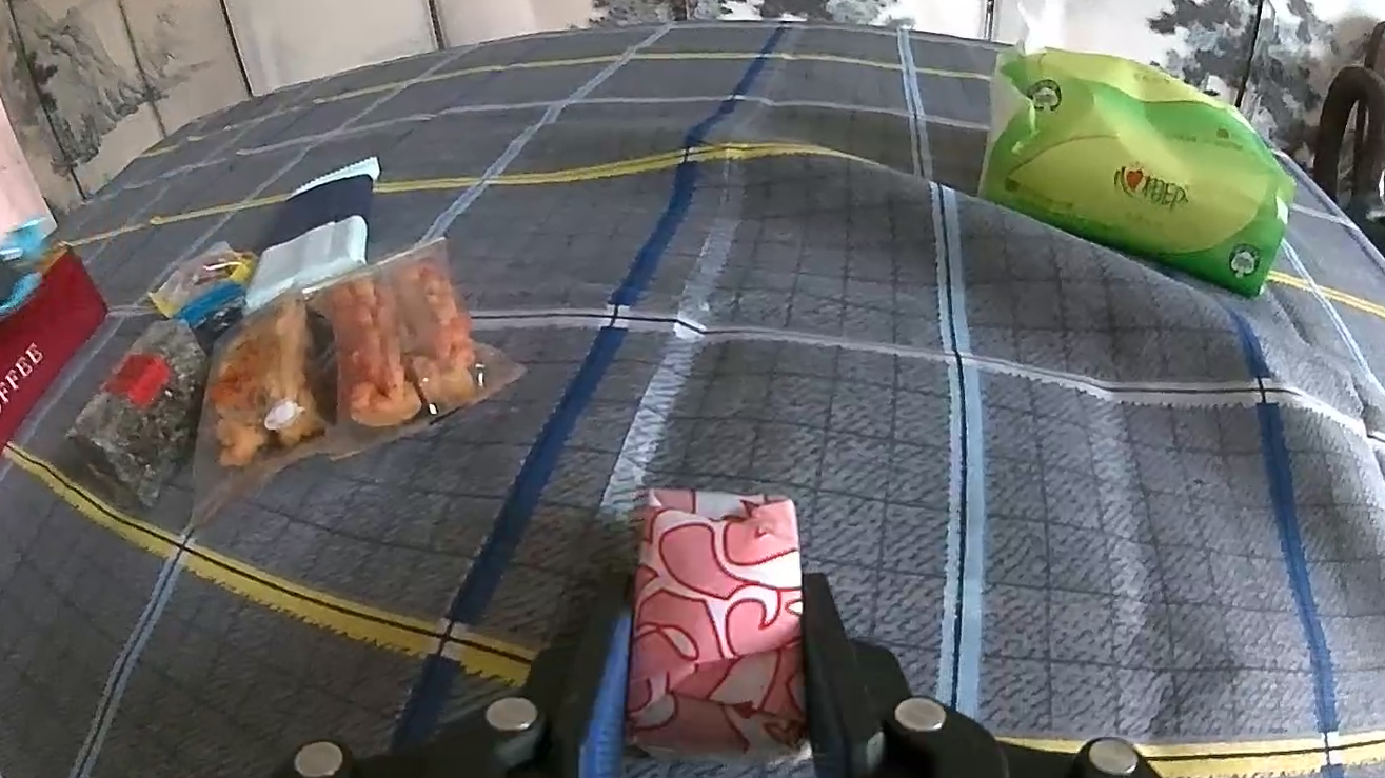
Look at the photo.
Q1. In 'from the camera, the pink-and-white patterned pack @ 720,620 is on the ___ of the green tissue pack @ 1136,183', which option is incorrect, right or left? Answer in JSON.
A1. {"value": "right"}

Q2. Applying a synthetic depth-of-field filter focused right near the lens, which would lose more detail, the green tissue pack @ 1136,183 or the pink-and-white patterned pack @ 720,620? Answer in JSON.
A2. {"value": "the green tissue pack"}

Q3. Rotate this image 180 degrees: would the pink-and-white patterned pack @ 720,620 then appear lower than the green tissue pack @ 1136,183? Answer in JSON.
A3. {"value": "no"}

